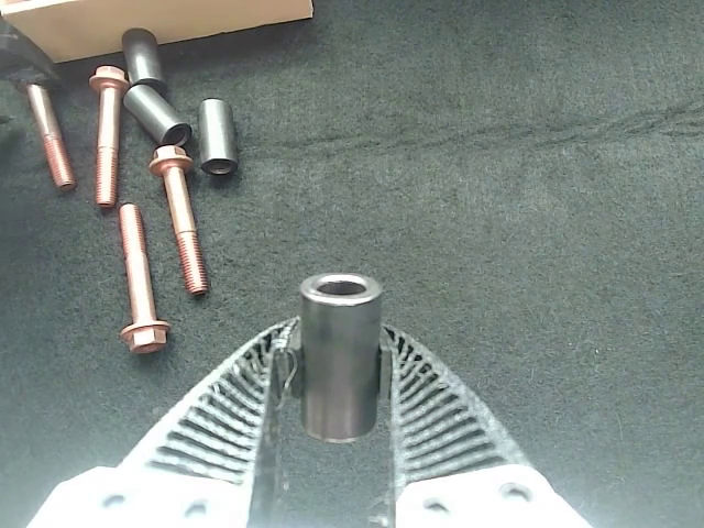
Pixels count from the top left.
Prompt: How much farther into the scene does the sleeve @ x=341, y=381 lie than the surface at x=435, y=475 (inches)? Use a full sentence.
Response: The sleeve @ x=341, y=381 is more remote from the camera than the surface at x=435, y=475 by 1.2 inches.

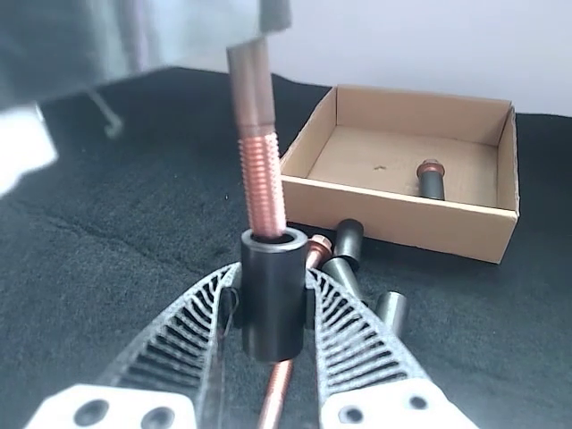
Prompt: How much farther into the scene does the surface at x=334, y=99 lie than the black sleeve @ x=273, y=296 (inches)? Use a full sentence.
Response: The surface at x=334, y=99 is more remote from the camera than the black sleeve @ x=273, y=296 by 11.0 inches.

